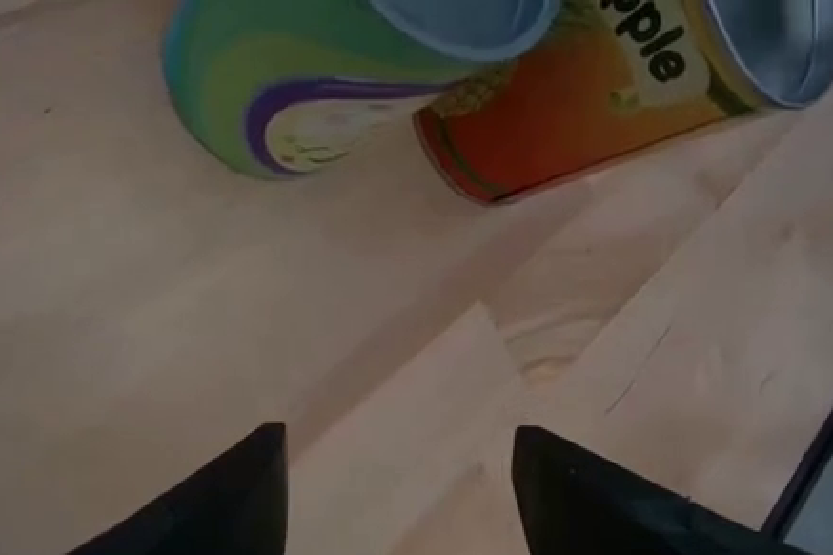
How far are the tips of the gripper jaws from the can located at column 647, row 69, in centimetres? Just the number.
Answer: 10.9
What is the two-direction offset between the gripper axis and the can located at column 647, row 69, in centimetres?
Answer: right 5.9, then up 6.8
